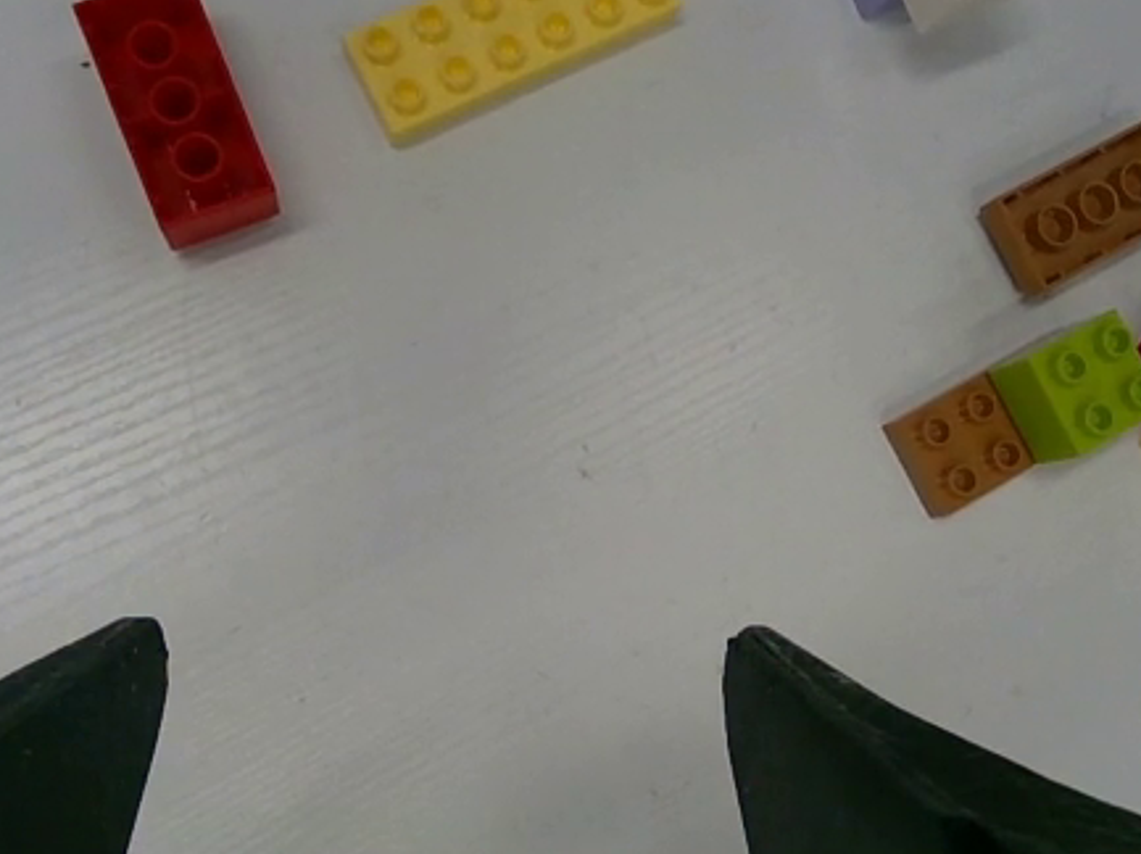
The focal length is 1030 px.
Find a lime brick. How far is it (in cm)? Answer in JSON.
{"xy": [1073, 391], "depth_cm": 28.3}
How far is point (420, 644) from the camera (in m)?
0.285
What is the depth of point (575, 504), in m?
0.293
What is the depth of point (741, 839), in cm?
29.3
